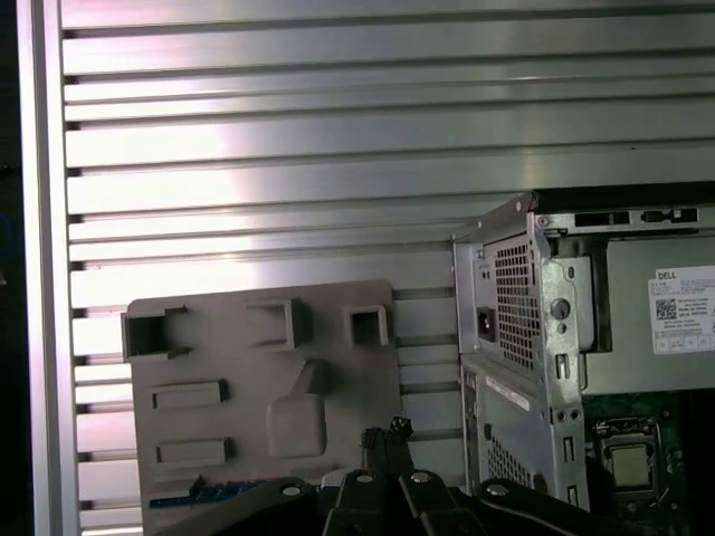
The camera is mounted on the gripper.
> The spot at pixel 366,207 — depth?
Roughly 37.4 cm.
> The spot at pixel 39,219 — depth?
Roughly 36.9 cm.
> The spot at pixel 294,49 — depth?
Roughly 37.7 cm.
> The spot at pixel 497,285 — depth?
Roughly 30.5 cm.
